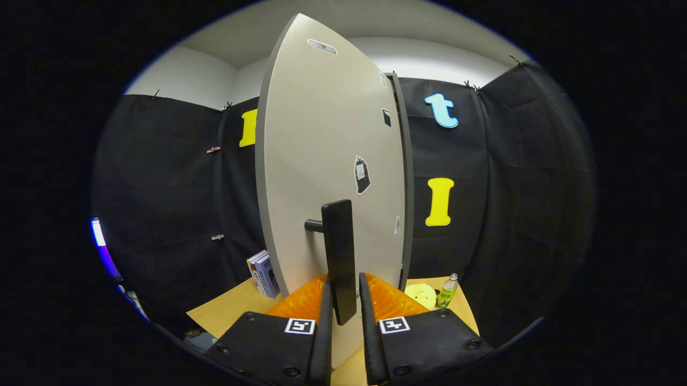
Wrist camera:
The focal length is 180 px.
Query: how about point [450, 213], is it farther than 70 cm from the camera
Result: yes
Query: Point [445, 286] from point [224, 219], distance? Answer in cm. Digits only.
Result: 128.4
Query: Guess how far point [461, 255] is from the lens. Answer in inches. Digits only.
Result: 36.3
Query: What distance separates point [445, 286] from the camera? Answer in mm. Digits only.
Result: 492
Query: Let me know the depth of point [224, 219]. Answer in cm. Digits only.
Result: 96.2
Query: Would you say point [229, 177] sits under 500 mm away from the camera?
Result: no
